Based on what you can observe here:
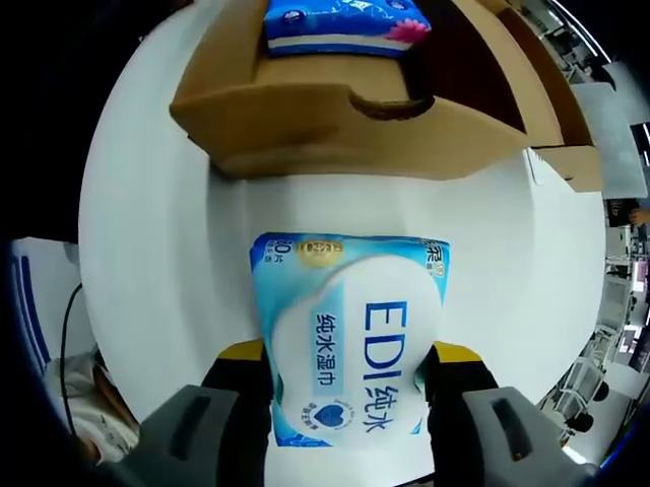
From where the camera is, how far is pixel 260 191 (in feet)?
0.446

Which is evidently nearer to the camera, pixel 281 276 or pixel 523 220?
pixel 281 276

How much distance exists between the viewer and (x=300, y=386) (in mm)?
73

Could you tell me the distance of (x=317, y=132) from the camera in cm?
8.1

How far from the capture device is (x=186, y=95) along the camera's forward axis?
4.8 centimetres

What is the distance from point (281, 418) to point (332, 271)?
0.077 m

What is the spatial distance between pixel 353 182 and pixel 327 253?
0.085 meters

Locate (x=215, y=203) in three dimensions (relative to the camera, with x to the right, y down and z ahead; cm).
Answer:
(-8.8, -3.2, 13.2)

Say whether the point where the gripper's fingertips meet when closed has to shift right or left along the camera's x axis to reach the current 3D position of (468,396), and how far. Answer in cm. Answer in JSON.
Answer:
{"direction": "right", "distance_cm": 3.4}

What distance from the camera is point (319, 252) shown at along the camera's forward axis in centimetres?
7.5

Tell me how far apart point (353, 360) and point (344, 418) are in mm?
34

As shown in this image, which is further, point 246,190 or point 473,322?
point 473,322

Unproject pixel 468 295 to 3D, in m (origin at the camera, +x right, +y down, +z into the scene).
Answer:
(0.113, 0.042, 0.161)

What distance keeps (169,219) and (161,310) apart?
7.6 centimetres

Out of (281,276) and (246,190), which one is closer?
(281,276)

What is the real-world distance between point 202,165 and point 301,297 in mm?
132

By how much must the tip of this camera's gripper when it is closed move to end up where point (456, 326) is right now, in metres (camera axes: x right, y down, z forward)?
(0.092, 0.014, 0.033)

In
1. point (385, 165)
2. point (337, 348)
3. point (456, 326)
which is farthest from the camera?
point (456, 326)

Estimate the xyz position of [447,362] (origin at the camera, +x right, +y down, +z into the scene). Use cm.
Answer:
(4.5, 4.9, 7.3)

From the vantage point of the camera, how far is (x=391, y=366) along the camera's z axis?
78 millimetres

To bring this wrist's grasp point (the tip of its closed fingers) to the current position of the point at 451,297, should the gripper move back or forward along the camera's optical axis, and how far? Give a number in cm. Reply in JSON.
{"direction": "forward", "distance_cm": 3.1}

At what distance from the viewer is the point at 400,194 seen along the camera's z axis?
0.489ft

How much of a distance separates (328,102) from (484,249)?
176 mm

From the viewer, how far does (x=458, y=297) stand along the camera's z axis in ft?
0.523

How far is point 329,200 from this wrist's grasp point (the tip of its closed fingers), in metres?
0.091

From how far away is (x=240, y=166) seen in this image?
11.2 cm

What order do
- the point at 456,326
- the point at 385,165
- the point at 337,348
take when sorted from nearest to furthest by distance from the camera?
the point at 337,348
the point at 385,165
the point at 456,326
